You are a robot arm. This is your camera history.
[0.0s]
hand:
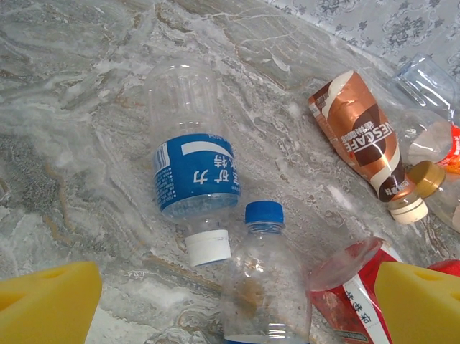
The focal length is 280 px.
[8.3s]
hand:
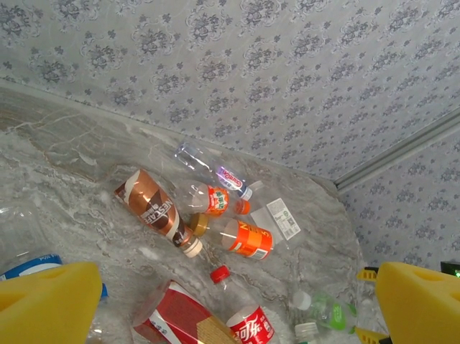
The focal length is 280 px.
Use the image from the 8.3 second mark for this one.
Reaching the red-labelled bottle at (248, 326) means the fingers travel 18mm right, 312mm down and 206mm forward.
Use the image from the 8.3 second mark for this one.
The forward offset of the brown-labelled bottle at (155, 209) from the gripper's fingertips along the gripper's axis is 286mm.
